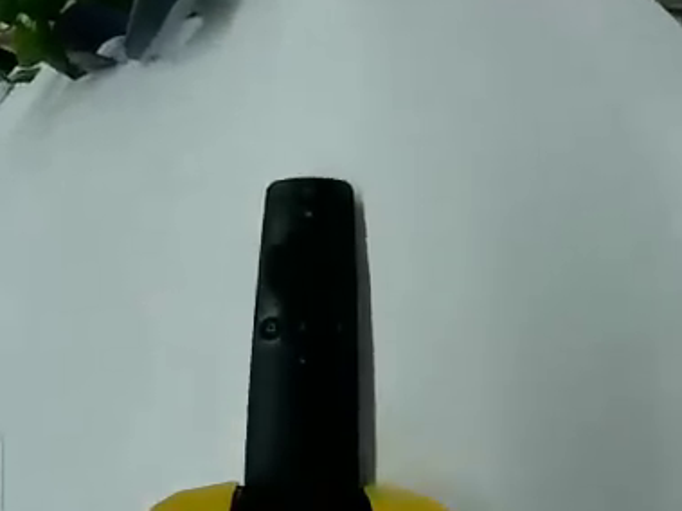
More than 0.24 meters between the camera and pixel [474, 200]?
no

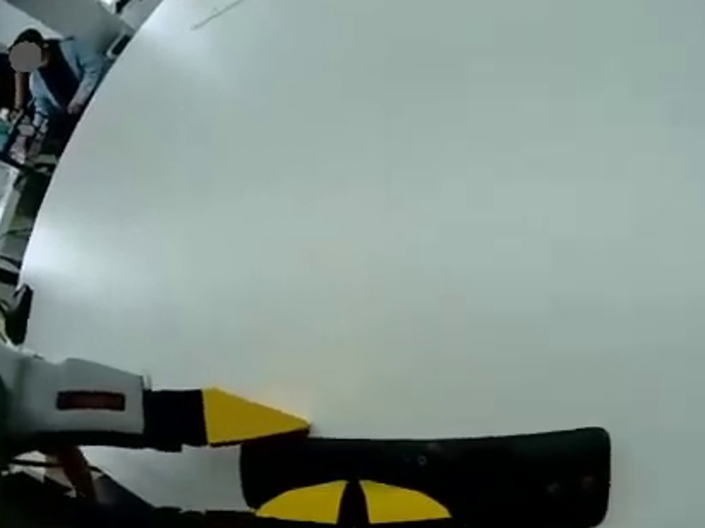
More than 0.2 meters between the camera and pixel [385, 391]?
no

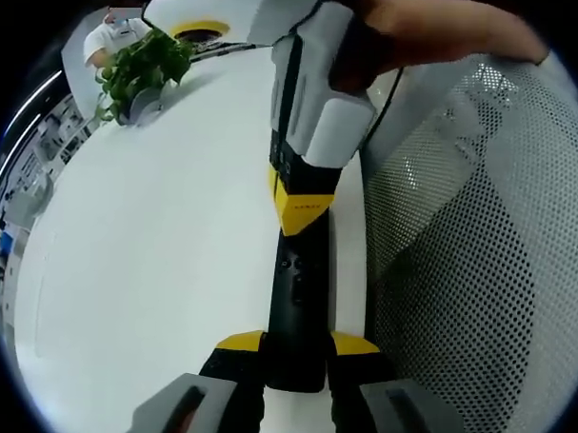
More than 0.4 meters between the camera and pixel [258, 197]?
no

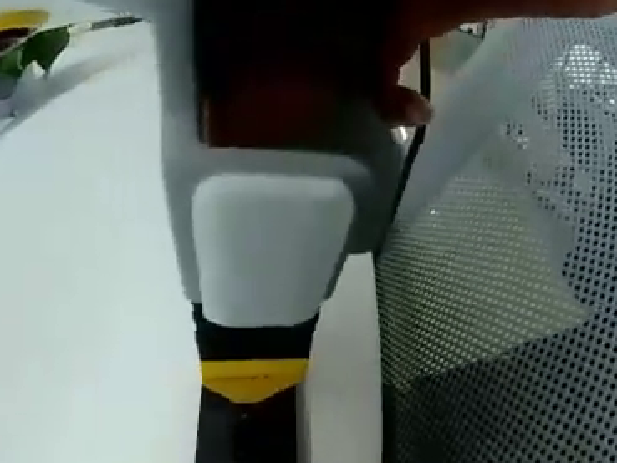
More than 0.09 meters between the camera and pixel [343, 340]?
yes

